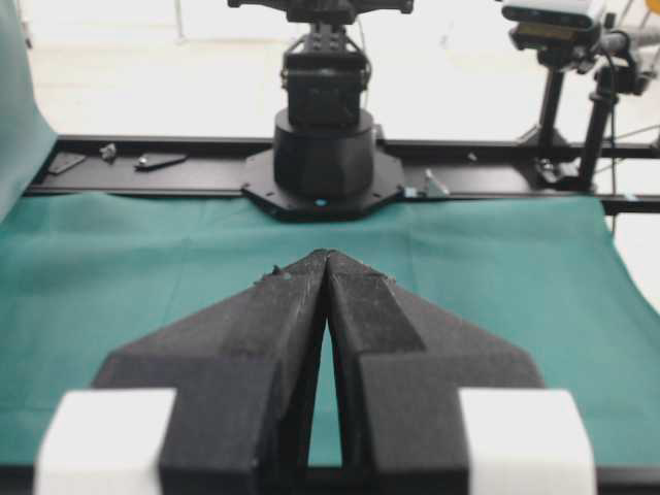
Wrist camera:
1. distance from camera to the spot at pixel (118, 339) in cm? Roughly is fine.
57 centimetres
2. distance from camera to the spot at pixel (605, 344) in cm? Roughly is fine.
57 centimetres
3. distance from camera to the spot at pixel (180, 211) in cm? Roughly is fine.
75 centimetres
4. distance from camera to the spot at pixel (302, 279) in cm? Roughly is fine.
10 centimetres
